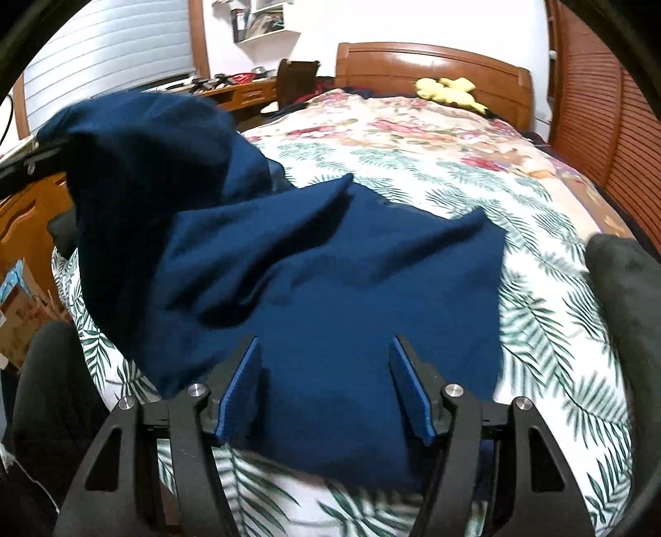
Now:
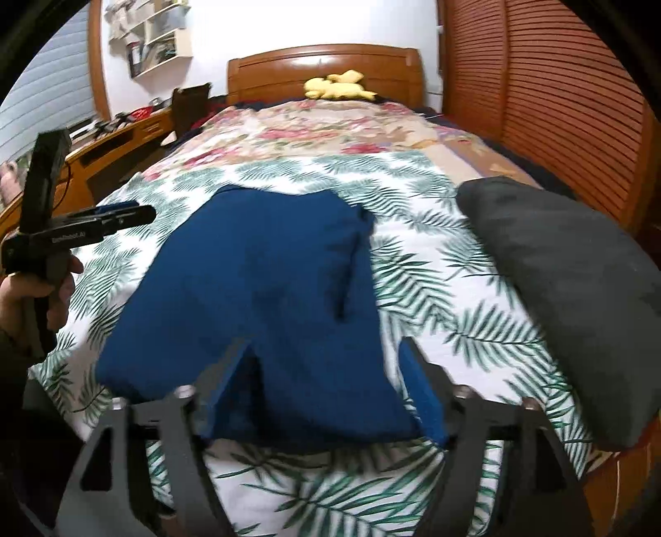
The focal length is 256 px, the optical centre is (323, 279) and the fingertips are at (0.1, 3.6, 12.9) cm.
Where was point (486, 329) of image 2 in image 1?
[595, 402]
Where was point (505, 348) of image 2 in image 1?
[604, 426]
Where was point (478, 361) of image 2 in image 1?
[583, 435]
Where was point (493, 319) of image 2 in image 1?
[601, 392]
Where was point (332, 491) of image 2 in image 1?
out of view
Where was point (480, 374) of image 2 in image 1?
[582, 449]
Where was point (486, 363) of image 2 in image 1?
[588, 438]
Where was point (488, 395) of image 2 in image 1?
[580, 471]
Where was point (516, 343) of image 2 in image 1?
[612, 423]
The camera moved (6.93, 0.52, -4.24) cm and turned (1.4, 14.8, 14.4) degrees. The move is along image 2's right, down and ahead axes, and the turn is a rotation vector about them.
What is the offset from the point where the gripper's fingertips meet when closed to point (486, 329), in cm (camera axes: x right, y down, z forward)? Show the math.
In image 1: (595, 402)
Lens distortion: too large to triangulate
Depth ≈ 19.8 cm
Right of the camera ≈ 15.1 cm
Down from the camera ≈ 4.7 cm
Offset = (right, down, depth) - fingertips = (15.1, 4.7, 19.8) - (0.1, 3.6, 12.9) = (15.0, 1.1, 6.9) cm
Between the fingers? no
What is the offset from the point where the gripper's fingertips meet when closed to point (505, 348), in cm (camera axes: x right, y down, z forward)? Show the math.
In image 1: (604, 426)
Lens distortion: too large to triangulate
Depth ≈ 17.8 cm
Right of the camera ≈ 16.2 cm
Down from the camera ≈ 6.2 cm
Offset = (right, down, depth) - fingertips = (16.2, 6.2, 17.8) - (0.1, 3.6, 12.9) = (16.1, 2.6, 4.9) cm
Between the fingers? no
